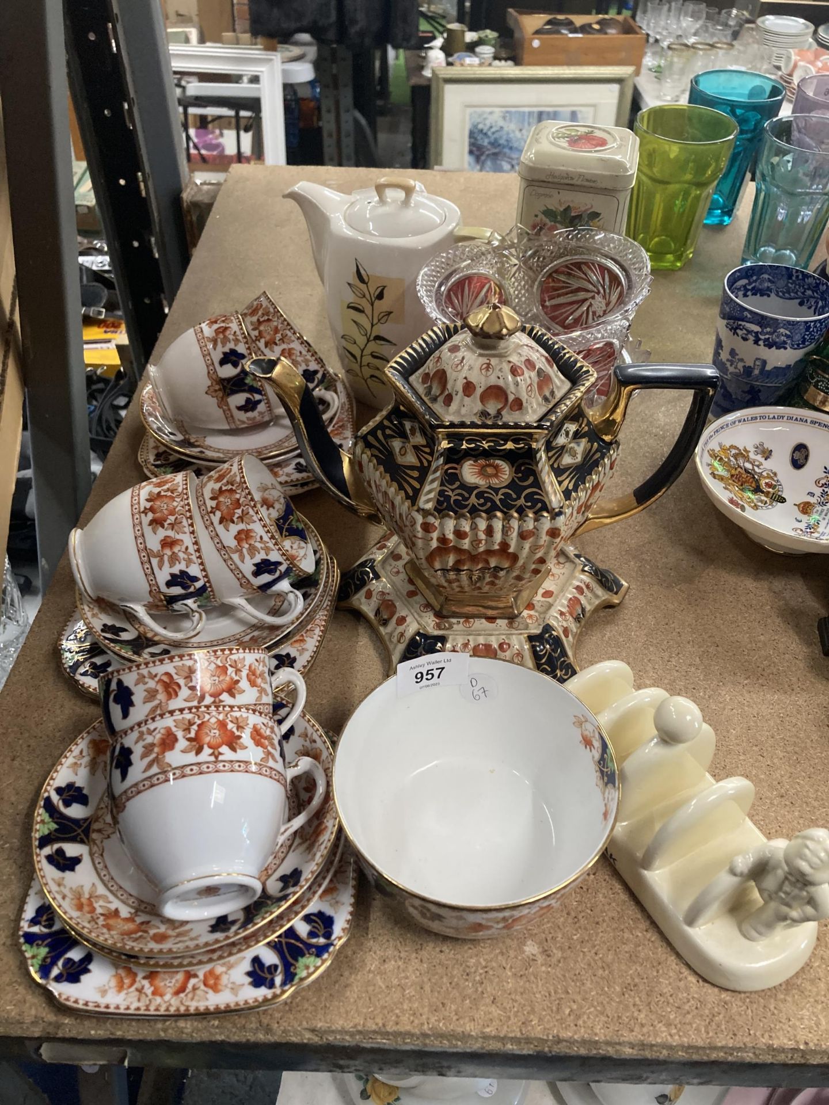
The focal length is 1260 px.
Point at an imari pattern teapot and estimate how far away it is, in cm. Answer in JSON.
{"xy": [487, 456], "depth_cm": 67.7}
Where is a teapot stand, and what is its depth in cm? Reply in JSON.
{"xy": [471, 632], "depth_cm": 77.9}
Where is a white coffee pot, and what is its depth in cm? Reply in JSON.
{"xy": [373, 270], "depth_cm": 89.9}
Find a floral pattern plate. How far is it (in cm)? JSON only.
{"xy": [188, 987], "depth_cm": 61.4}
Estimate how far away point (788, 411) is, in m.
0.919
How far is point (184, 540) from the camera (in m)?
0.762
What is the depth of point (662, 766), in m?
0.668
